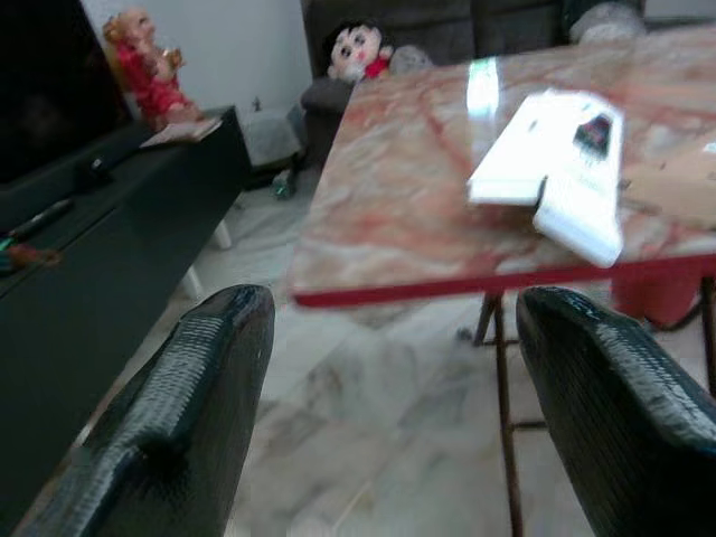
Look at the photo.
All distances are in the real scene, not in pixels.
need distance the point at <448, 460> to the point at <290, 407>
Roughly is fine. 41 cm
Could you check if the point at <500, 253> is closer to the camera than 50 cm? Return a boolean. True
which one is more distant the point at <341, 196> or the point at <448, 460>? The point at <448, 460>
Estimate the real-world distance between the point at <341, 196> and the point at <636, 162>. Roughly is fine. 28 cm
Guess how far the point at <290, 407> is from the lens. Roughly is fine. 114 cm
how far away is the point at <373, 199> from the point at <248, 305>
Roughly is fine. 37 cm
